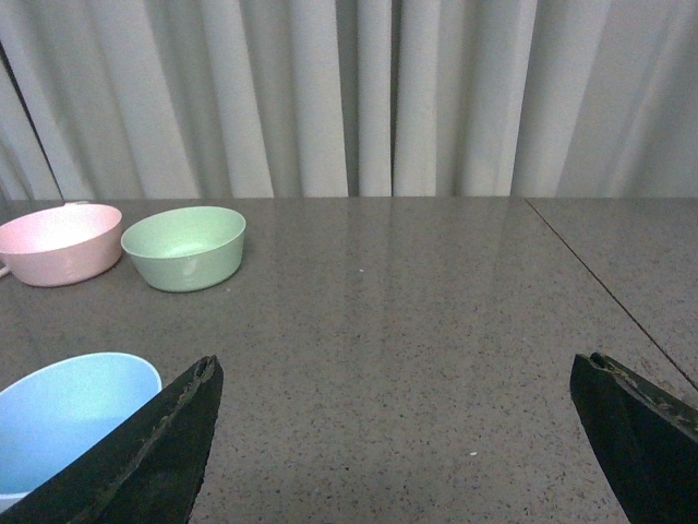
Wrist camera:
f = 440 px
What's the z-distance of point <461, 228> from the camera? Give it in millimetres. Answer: 540
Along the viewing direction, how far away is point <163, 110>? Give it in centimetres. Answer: 58.7
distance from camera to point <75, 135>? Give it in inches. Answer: 24.3
